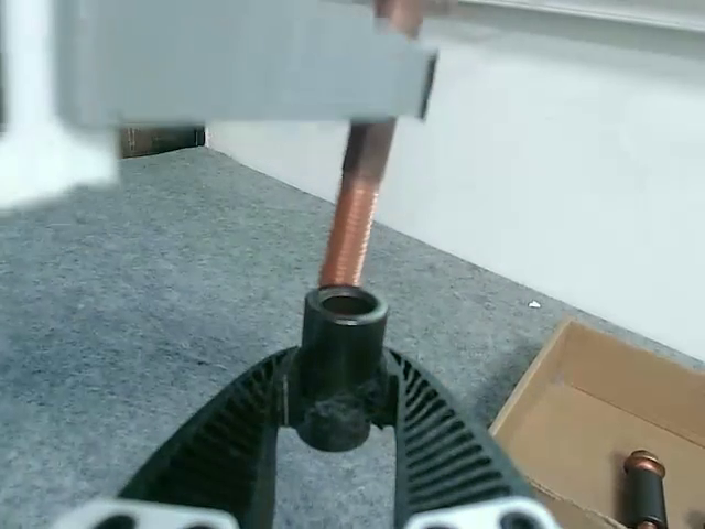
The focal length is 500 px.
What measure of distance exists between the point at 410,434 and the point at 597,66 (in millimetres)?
422

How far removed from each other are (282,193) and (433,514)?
0.602m

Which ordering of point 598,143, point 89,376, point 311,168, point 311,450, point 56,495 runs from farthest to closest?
point 311,168 → point 598,143 → point 89,376 → point 311,450 → point 56,495

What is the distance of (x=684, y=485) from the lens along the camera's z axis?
0.296 m

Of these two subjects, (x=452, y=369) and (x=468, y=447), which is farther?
(x=452, y=369)

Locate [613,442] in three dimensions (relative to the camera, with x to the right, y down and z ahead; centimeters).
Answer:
(15.9, 11.4, 32.1)

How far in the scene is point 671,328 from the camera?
1.439 feet

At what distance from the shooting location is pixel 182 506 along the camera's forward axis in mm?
74

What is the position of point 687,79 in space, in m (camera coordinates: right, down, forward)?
(0.246, -0.141, 0.379)

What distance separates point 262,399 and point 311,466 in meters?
0.193

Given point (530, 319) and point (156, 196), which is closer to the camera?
point (530, 319)

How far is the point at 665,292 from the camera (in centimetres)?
43.3

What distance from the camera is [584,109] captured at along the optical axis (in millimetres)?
431

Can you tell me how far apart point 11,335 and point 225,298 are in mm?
146

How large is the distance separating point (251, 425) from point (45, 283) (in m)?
0.380

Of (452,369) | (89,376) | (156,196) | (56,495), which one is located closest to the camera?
(56,495)

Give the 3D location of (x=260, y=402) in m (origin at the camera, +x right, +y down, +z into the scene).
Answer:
(-0.021, 0.028, 0.100)

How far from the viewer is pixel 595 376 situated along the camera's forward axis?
351 mm

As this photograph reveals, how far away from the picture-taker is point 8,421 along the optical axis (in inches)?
10.73

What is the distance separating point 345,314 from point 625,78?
39.9 centimetres

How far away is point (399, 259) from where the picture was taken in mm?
523

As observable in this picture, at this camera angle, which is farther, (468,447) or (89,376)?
(89,376)

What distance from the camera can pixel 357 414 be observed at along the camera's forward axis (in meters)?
0.106
